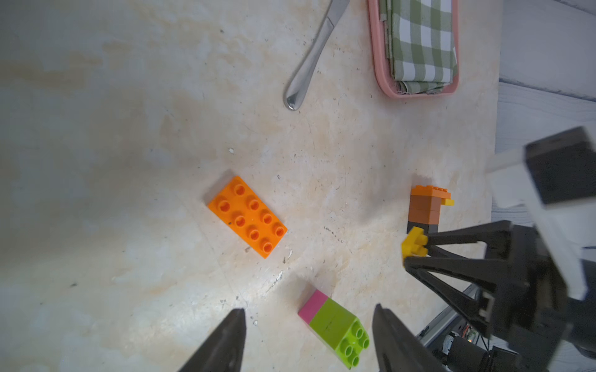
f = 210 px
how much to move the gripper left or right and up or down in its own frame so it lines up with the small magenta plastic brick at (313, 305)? right by 0.008 m, down by 0.099 m
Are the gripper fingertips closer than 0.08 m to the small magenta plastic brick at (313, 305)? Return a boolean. false
